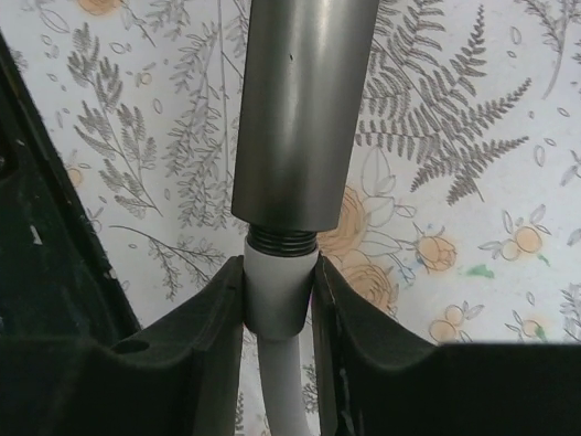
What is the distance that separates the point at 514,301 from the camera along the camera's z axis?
0.212 meters

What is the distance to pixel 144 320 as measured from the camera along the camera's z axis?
0.230m

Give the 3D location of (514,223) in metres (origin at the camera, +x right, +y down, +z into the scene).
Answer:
(0.109, 0.003, 0.211)

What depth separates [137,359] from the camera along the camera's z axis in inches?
2.54

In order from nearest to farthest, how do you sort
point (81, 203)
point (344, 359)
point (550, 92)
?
point (344, 359), point (550, 92), point (81, 203)

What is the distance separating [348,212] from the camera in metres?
0.219

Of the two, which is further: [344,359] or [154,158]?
[154,158]

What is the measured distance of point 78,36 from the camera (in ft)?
0.760

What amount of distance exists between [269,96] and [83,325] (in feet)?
0.632

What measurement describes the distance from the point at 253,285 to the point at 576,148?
177 mm

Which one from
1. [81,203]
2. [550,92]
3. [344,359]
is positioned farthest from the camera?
[81,203]

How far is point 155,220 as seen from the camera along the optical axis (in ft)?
0.750

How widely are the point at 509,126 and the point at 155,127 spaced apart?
179 mm

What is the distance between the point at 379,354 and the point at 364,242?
150mm

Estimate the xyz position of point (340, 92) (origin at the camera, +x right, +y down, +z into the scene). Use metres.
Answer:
(0.012, -0.031, 0.107)

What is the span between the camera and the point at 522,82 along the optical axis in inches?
8.27

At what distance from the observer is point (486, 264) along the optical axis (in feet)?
0.698

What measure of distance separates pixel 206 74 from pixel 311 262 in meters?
0.142

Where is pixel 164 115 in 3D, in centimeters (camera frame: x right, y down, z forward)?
(-6.7, -5.4, 22.7)

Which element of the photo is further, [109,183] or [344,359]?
[109,183]

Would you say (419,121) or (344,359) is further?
(419,121)

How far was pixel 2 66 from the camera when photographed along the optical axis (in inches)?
9.38

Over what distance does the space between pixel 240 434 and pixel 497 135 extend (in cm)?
19.9
